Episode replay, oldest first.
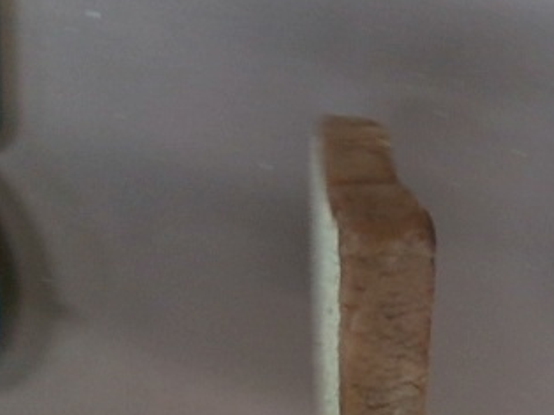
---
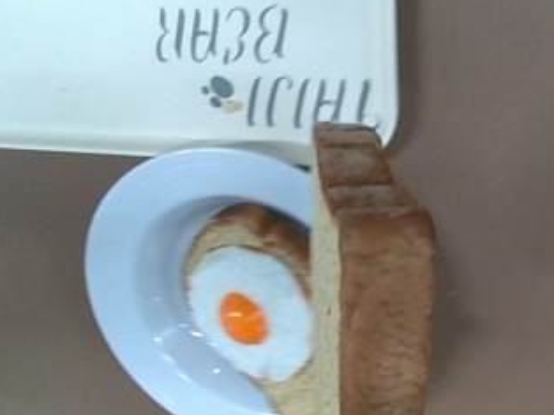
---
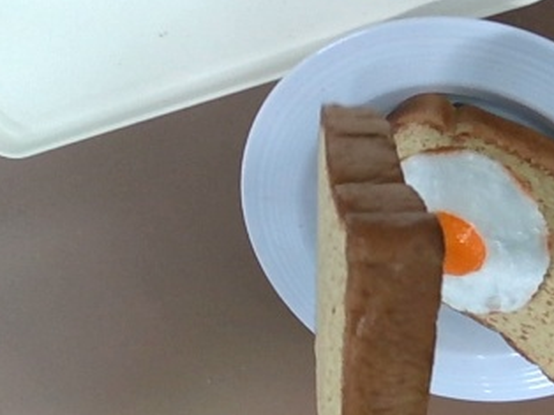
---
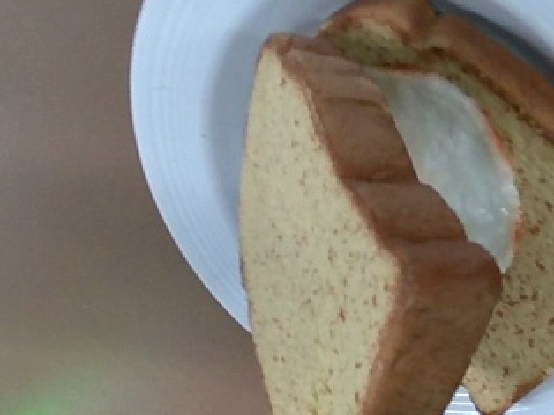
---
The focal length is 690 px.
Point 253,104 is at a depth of 219 millimeters.
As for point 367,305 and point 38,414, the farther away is point 38,414.
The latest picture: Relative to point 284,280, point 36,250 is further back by 250 millimeters.
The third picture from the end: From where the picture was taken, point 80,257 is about 509 millimeters away.
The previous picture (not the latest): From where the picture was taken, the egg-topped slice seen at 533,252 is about 293 millimeters away.
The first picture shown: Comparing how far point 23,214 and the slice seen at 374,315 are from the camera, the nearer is the slice seen at 374,315.
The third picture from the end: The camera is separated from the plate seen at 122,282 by 461 millimeters.
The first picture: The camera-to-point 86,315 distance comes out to 505 millimeters.
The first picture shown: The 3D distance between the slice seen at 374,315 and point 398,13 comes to 255 millimeters.
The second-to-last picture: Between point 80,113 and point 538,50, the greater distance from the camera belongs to point 80,113.
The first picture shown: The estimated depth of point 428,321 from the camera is 135 millimeters.
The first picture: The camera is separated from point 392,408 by 142 millimeters.
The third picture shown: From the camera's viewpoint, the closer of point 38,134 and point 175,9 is point 175,9.
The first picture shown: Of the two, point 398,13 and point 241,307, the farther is point 241,307.
